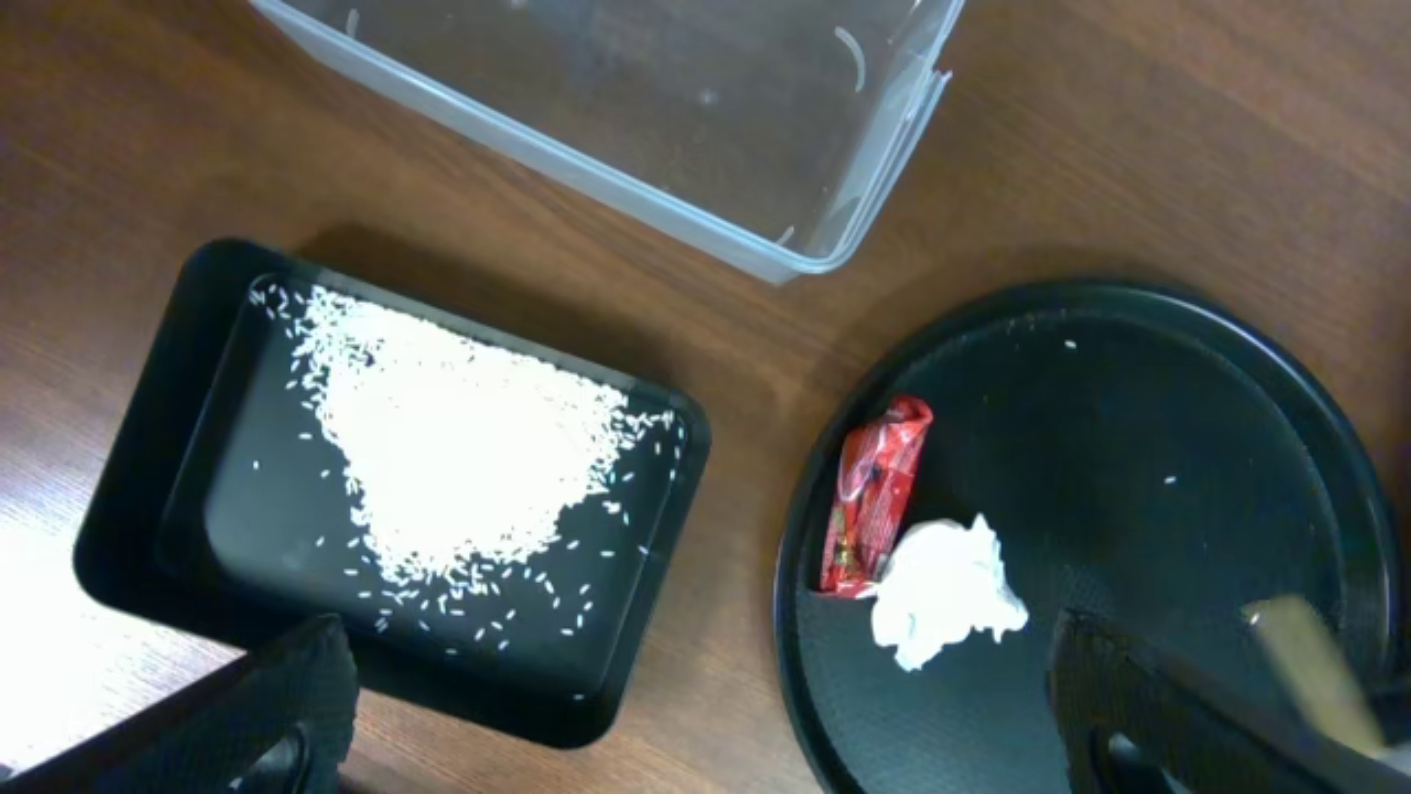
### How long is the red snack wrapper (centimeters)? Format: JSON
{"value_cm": 11.1}

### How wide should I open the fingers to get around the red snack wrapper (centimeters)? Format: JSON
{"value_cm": 3.5}

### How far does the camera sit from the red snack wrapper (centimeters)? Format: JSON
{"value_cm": 37.1}

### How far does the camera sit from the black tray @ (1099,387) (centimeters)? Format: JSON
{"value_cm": 41.4}

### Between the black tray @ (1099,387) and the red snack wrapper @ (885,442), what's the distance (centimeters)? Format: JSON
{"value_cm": 14.5}

